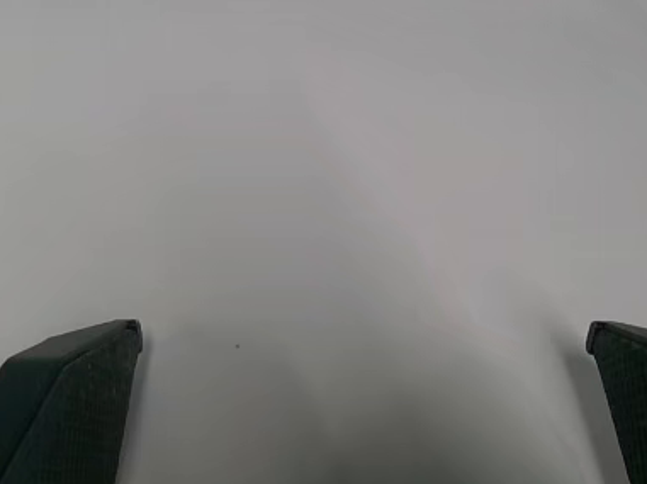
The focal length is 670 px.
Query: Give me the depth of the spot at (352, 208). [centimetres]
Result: Roughly 13.4 centimetres from the viewpoint.
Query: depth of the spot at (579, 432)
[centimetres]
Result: About 10.0 centimetres.
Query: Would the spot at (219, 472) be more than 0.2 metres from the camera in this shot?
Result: No
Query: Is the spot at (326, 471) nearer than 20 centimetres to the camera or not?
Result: Yes
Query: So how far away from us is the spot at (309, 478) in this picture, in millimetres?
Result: Estimated at 92 millimetres.
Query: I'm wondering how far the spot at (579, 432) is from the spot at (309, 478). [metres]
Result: 0.042 metres
